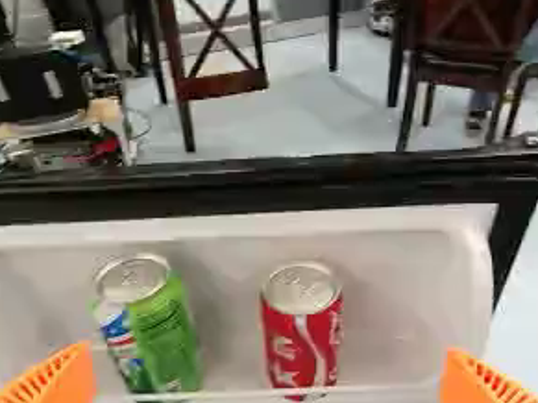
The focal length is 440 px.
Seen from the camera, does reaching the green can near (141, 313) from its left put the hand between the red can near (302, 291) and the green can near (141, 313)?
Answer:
no
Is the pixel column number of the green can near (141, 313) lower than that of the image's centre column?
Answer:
yes
